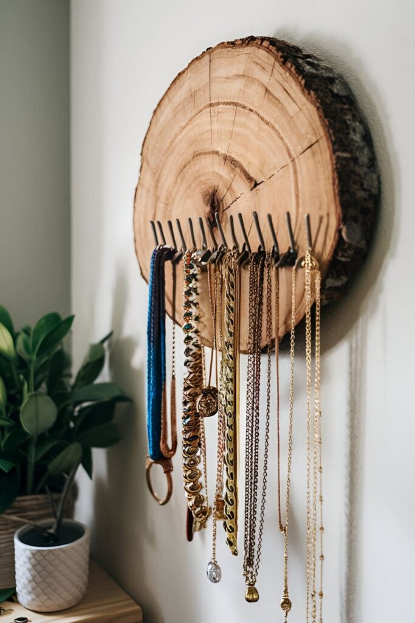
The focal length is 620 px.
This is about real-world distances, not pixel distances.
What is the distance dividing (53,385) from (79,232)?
450 mm

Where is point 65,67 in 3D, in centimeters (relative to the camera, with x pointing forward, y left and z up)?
(172, 40, 68)

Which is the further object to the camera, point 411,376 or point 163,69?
point 163,69

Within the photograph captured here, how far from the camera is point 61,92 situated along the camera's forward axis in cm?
172

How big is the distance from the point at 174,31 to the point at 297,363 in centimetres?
70

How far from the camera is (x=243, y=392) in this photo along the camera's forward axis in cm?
95

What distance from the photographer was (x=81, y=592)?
4.04ft

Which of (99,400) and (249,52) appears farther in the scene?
(99,400)

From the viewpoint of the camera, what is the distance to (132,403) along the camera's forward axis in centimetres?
136

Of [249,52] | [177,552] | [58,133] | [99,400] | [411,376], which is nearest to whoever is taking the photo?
[411,376]

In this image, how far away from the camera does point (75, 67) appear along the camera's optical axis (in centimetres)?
168

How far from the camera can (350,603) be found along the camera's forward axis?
2.37ft

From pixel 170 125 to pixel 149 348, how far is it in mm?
374

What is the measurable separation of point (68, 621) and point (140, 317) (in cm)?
60

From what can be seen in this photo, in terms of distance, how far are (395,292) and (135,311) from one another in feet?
2.46

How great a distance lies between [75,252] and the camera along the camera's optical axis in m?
1.71

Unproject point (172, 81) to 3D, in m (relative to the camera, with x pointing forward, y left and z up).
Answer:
(1.09, 0.06, 0.41)

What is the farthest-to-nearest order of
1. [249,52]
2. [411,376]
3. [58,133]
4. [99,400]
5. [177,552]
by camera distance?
[58,133], [99,400], [177,552], [249,52], [411,376]

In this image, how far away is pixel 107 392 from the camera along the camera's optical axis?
52.1 inches

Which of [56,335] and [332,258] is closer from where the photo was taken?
[332,258]

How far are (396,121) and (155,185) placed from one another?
0.52 metres

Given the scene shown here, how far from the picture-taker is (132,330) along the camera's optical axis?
1347mm

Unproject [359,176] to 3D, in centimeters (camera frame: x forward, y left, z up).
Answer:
(68, -17, 15)
